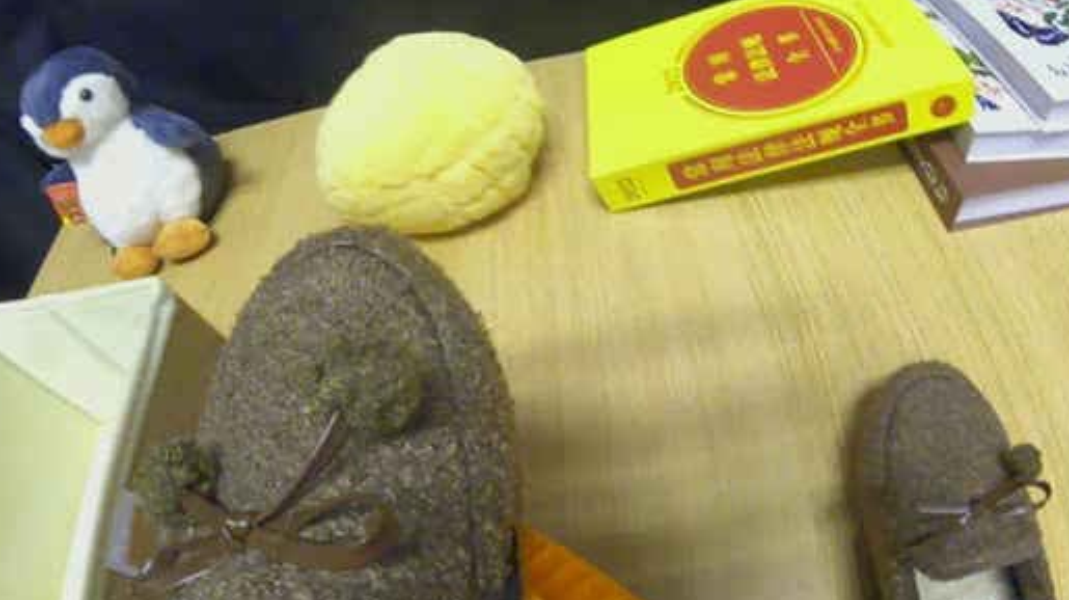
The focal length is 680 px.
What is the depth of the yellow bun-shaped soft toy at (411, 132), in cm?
47.4
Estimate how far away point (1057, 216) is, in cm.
35.8
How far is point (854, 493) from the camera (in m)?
0.30
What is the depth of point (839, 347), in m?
0.36
